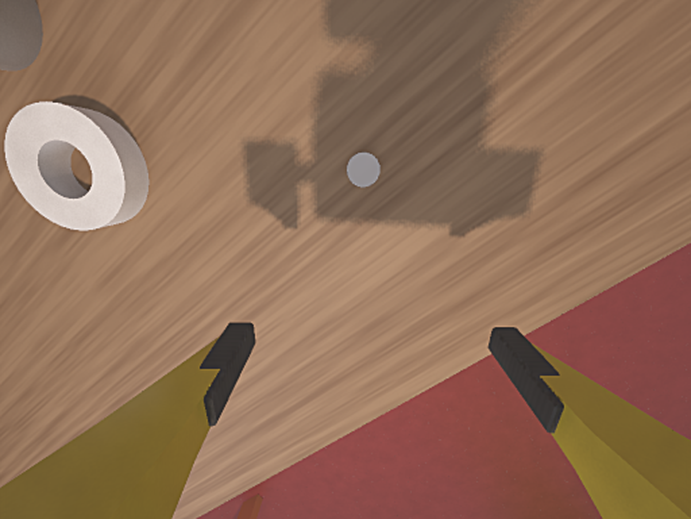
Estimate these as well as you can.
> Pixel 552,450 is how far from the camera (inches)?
41.8 in.
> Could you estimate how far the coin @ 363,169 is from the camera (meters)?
0.166 m.
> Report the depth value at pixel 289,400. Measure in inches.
8.9 in.
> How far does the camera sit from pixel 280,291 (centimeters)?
19.7 cm.
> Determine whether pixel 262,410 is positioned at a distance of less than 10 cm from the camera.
No.
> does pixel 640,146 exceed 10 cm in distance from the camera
Yes.
